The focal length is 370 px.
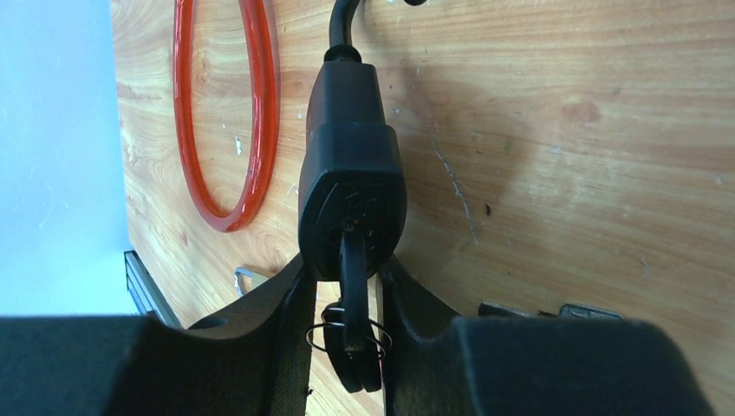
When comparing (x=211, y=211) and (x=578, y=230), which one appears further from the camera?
(x=211, y=211)

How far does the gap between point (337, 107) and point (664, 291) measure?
0.094m

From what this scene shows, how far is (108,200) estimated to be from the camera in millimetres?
645

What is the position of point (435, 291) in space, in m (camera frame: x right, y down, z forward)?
(0.026, 0.031, 0.134)

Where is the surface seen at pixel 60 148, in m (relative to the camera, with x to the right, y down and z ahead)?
(-0.483, -0.091, 0.587)

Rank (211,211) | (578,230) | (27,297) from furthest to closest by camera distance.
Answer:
(27,297)
(211,211)
(578,230)

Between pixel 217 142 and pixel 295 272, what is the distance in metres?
0.202

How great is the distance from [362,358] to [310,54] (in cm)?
13.9

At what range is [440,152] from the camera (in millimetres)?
126

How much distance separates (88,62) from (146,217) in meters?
0.275

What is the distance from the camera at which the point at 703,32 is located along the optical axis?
0.244ft

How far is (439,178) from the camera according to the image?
5.02 inches

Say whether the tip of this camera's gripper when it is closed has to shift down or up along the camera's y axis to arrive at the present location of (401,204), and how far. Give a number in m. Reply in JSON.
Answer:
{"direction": "up", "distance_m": 0.020}

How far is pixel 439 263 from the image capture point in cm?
13.1

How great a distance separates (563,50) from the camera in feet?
0.308

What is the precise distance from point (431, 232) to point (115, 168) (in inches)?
26.67

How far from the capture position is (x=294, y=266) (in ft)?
0.387

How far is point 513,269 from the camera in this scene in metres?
0.110

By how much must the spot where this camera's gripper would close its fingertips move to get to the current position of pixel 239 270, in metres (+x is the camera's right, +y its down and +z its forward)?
(-0.081, 0.026, 0.112)

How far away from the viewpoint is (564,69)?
0.309 feet

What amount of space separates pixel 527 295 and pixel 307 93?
0.134 m

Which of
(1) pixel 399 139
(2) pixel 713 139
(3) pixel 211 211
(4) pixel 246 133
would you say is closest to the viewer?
(2) pixel 713 139

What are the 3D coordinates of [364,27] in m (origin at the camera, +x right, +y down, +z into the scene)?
(0.000, -0.071, 0.148)

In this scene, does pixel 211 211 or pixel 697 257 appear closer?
pixel 697 257

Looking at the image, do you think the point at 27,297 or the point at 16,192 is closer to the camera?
the point at 16,192

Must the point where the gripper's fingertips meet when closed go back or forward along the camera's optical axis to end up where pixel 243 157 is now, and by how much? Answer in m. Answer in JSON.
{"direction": "forward", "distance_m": 0.099}

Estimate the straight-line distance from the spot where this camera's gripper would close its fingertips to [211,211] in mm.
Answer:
178
